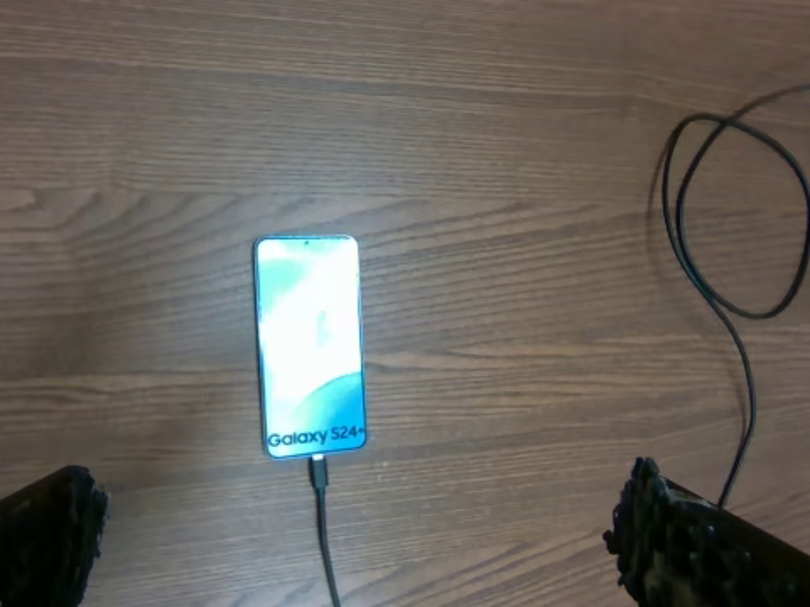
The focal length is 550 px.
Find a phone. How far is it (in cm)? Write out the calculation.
Location: (304, 263)
Endpoints: (305, 237), (315, 452)
Span in the image = sqrt((315 - 305)^2 + (452 - 237)^2) = 215 px
Actual span: about 15.6 cm
Depth = focal length * actual span / span in the image = 550 * 15.6 / 215 = 39.9 cm
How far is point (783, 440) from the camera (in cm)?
54.0
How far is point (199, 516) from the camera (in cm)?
38.0
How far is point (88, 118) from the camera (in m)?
0.37
